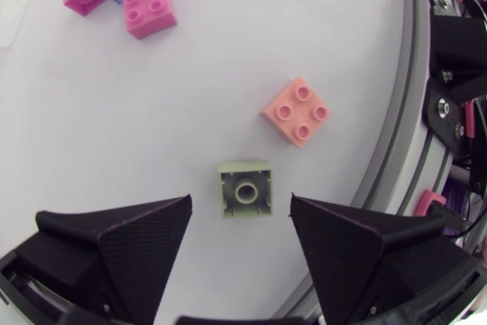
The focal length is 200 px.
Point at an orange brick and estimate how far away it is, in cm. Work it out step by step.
Location: (296, 110)
Endpoints: (279, 93), (317, 131)
Span in the image = √((317 − 279)² + (131 − 93)²) = 54 px
Physical span ≈ 3.2 cm
Depth = focal length × physical span / span in the image = 200 × 3.2 / 54 = 11.9 cm
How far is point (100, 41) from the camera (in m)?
0.116
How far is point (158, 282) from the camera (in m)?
0.066
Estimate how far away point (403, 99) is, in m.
0.122
